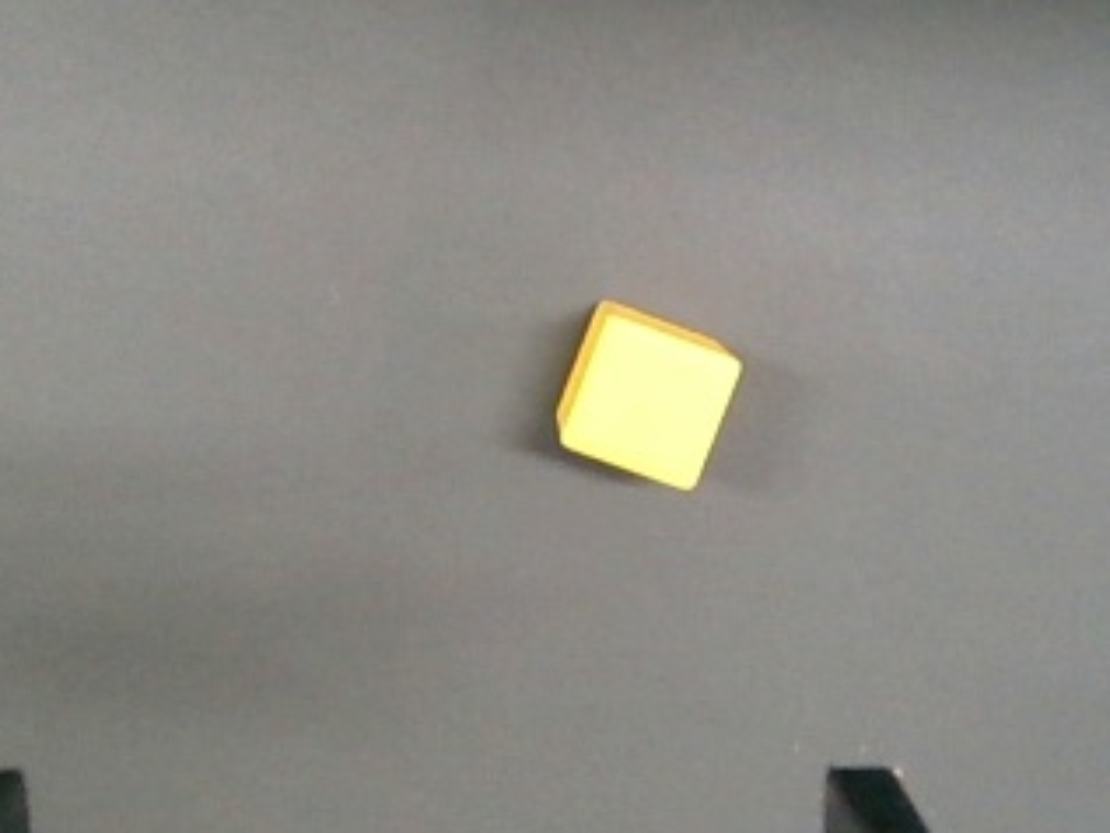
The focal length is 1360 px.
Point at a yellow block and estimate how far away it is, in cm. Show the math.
Location: (646, 393)
Opposite edges: (576, 369), (720, 424)
Apparent size = √((720 − 576)² + (424 − 369)²) = 154 px
Actual size ≈ 5.4 cm
Depth = focal length × actual size / apparent size = 1360 × 5.4 / 154 = 47.7 cm
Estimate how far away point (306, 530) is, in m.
0.53
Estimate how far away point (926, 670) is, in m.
0.54
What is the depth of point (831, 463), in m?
0.53
